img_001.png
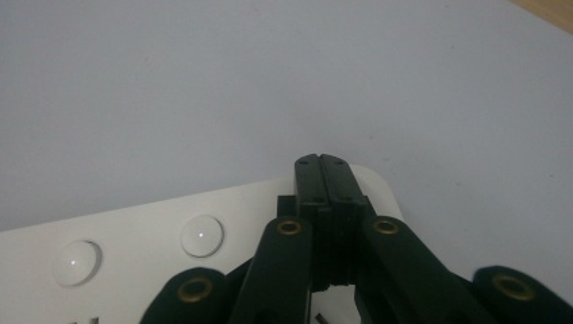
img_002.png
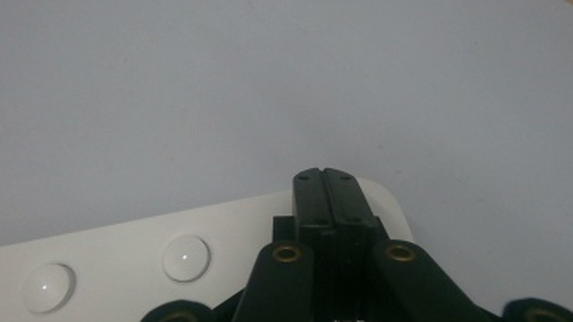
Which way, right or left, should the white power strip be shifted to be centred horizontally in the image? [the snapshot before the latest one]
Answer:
right
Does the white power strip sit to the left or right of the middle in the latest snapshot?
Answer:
left
